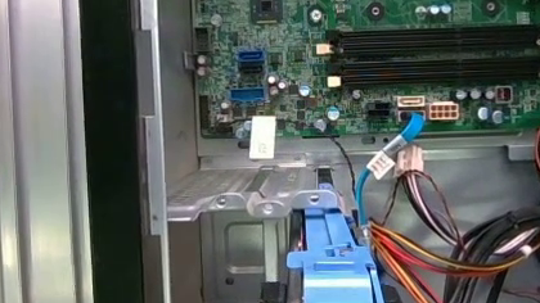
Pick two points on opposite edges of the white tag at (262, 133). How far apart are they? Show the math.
Physical size ≈ 2.4 cm
Opposite edges: (261, 158), (264, 115)
Apparent size = √((264 − 261)² + (158 − 115)²) = 43 px
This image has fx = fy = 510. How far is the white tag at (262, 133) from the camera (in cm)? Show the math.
Depth = focal length × physical size / apparent size = 510 × 2.4 / 43 = 28.5 cm
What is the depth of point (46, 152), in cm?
36.2
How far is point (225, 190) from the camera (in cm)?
24.2
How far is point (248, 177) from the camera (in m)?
0.29
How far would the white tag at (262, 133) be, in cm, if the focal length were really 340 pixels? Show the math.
Depth = focal length × physical size / apparent size = 340 × 2.4 / 43 = 19.0 cm
